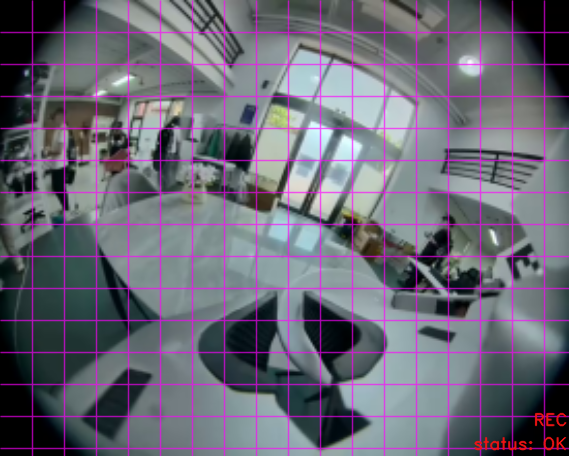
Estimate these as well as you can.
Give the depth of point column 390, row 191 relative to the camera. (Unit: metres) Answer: Somewhere near 2.77 meters.
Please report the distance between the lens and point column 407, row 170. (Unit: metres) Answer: It's roughly 2.52 meters from the lens.
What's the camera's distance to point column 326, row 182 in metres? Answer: About 3.14 meters.
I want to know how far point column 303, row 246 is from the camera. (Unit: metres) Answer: The camera is 0.61 meters from point column 303, row 246.
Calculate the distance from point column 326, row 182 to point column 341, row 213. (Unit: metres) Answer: Roughly 0.89 meters.
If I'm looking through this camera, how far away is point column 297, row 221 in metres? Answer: That's 3.06 meters.
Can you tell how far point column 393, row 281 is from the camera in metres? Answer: Somewhere near 2.17 meters.
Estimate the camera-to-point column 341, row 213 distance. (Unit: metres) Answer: Somewhere near 3.37 meters.
